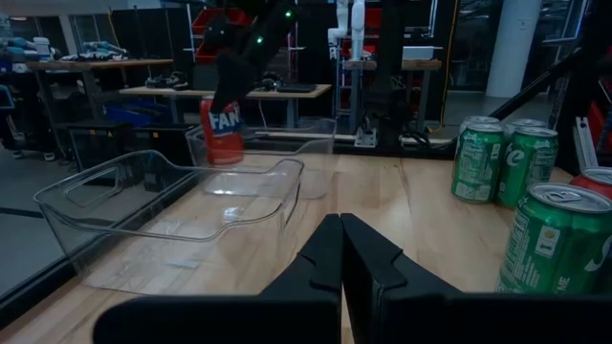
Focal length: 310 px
(1) To slide the green can @ (x=559, y=239) away from the centre of the photo, which side of it should you push on, left or right?
Solution: left
(2) Would rotating the camera to the left push the red can @ (x=594, y=180) further from the centre of view?
Solution: yes
(3) Should a rope on the green can @ (x=559, y=239) be pulled leftwards to centre it in the frame?
Solution: yes
(4) Someone who gets it right says the red can @ (x=594, y=180) is on which side of the gripper in the camera view, left or right?
Solution: right
